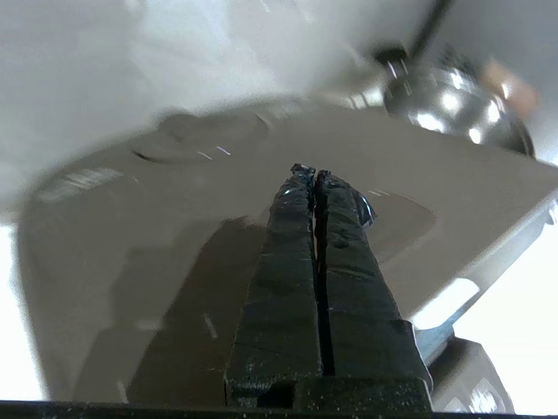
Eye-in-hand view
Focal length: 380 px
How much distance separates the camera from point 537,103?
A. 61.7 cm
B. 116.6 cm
A.
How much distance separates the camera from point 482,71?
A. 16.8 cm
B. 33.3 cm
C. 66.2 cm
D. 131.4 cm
C.
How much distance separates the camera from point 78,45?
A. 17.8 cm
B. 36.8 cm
B.
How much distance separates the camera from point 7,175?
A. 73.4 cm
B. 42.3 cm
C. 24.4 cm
B.
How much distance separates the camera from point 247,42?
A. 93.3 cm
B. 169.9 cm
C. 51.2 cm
C.
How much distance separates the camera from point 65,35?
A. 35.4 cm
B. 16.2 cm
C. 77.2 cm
A.
